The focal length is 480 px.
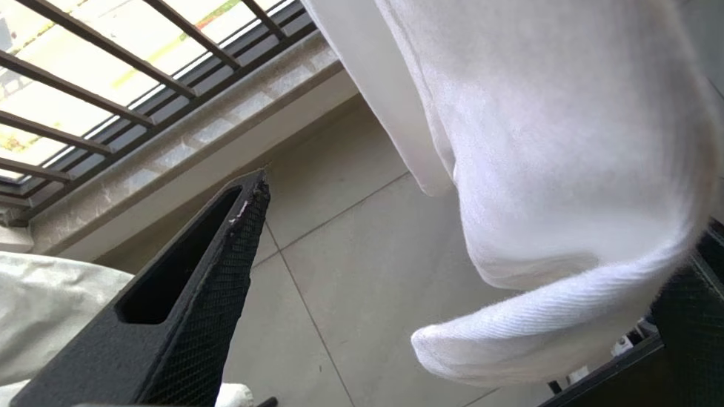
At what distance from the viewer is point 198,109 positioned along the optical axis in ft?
4.185

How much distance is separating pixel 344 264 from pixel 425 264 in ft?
0.773

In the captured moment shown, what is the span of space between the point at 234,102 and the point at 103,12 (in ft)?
1.175

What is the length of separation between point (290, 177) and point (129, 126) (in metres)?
0.438

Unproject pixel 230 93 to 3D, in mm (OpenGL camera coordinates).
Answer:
(-331, 281, -1257)

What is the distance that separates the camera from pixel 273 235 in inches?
57.53

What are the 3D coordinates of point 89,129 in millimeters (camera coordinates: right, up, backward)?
(-687, 188, -1275)

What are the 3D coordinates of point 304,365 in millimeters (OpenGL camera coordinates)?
(-162, -468, -1399)

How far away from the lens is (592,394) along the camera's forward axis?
318mm

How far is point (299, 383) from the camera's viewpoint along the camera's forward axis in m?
1.399

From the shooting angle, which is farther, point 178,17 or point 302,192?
point 302,192

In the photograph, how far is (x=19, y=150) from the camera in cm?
123.3

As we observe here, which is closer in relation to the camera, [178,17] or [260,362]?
[178,17]

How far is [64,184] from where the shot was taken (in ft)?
4.276

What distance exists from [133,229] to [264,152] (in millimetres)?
459

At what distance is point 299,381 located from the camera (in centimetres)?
140.0

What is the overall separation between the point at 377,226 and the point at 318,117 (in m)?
0.354

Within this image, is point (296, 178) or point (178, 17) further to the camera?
point (296, 178)

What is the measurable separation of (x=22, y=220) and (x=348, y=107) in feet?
3.029

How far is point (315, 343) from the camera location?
1.396m

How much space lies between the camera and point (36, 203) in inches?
52.25
